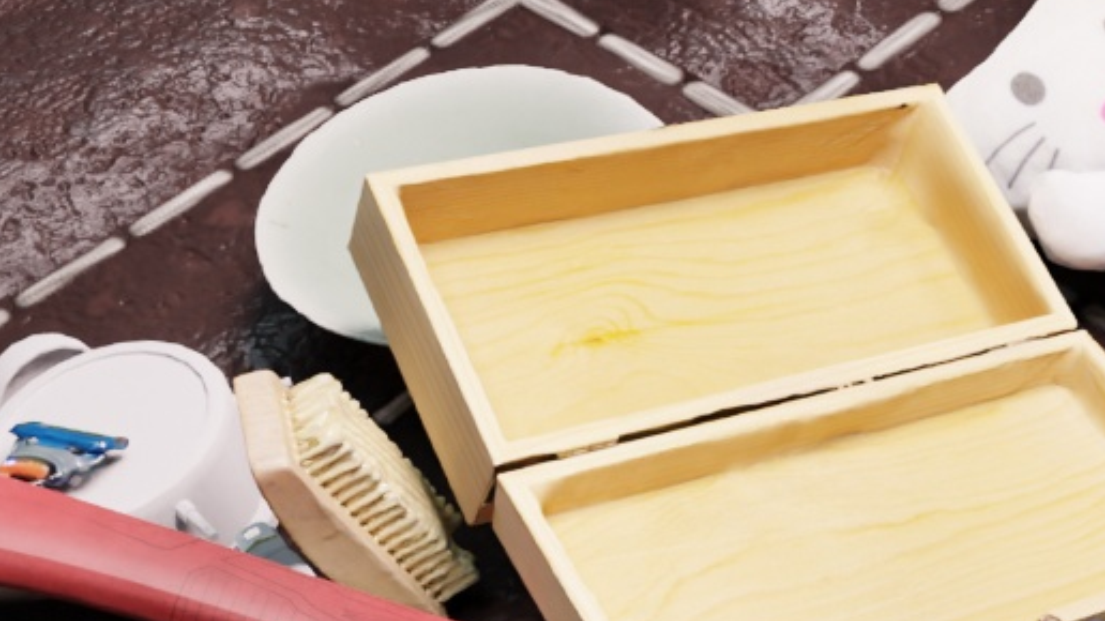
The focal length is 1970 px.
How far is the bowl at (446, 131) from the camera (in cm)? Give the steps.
Edges: (292, 307), (587, 76)
Real span parallel to the image plane ≈ 15.4 cm
Span in pixels = √((587 - 292)² + (307 - 76)²) = 375 px
Distance from the camera = focal length · real span / span in pixels = 1970 · 15.4 / 375 = 80.9 cm
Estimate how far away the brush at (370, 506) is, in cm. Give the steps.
Edges: (234, 378), (443, 613)
Real span parallel to the image plane ≈ 11.0 cm
Span in pixels = √((443 - 234)² + (613 - 378)²) = 314 px
Distance from the camera = focal length · real span / span in pixels = 1970 · 11.0 / 314 = 69.0 cm
